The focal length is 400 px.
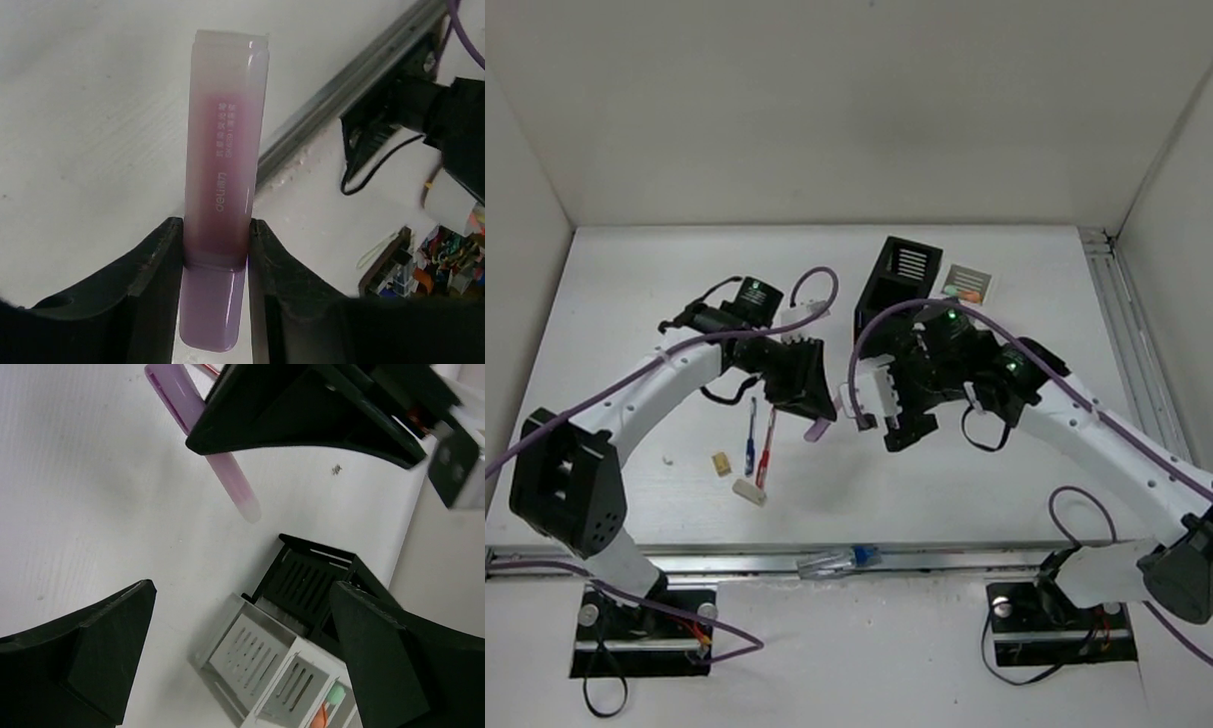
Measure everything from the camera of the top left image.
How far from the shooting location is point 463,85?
43.5cm

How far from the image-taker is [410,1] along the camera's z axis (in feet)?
1.473

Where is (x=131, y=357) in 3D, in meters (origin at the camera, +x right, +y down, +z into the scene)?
(-0.020, 0.031, 0.070)

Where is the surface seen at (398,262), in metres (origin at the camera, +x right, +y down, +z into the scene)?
(0.308, 0.158, 0.795)

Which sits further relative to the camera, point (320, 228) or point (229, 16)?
point (320, 228)

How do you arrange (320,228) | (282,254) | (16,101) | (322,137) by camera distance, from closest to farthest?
(282,254) < (16,101) < (322,137) < (320,228)

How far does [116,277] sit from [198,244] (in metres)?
0.048

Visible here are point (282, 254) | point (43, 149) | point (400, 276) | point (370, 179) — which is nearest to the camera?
point (282, 254)

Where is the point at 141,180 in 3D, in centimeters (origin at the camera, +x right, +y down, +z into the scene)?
(-7.5, -0.1, 29.5)

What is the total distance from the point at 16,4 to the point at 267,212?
12.04 inches

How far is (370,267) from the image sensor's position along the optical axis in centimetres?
77.8

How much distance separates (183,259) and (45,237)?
0.539ft

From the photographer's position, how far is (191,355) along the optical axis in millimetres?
452

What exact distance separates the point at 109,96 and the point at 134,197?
8.2 centimetres

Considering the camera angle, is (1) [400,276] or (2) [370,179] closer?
(2) [370,179]

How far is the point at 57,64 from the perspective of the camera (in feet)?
0.713

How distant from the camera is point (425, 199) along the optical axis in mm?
801

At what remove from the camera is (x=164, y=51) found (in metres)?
0.260

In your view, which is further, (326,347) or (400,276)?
(400,276)

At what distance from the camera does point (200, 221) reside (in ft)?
0.428

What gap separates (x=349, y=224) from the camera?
0.610 metres

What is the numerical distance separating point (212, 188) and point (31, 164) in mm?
157

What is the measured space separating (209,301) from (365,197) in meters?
0.502
